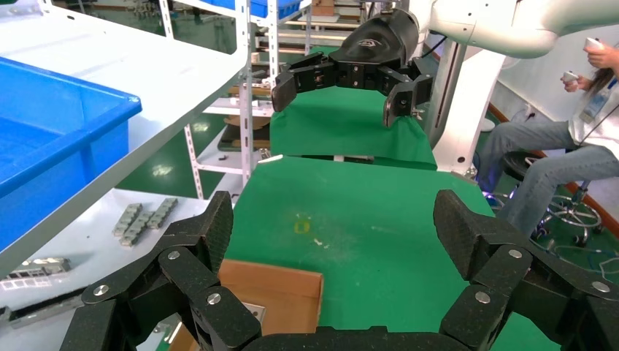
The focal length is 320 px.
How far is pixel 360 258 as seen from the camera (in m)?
0.615

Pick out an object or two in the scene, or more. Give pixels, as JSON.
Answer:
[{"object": "seated person", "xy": [562, 157]}]

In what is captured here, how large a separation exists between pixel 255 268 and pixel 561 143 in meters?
1.851

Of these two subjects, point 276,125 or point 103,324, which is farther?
point 276,125

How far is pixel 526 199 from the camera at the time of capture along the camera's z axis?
4.963 ft

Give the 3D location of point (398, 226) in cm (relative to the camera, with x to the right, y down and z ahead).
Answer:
(19.3, 10.3, 69.8)

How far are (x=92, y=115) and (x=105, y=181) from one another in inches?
3.34

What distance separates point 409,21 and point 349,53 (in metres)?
0.094

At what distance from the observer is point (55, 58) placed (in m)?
0.550

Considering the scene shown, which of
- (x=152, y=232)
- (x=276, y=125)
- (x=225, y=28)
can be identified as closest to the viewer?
(x=152, y=232)

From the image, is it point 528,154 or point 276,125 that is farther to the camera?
point 528,154

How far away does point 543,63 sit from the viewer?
2593 mm

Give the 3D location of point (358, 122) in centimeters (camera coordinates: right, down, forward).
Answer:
(19.9, -23.7, 132.2)

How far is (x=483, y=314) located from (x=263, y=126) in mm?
1666

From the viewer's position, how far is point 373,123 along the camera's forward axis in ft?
4.310

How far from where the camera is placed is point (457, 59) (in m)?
1.601

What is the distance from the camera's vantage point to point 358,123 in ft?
4.345

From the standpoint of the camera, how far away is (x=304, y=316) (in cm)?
50.3
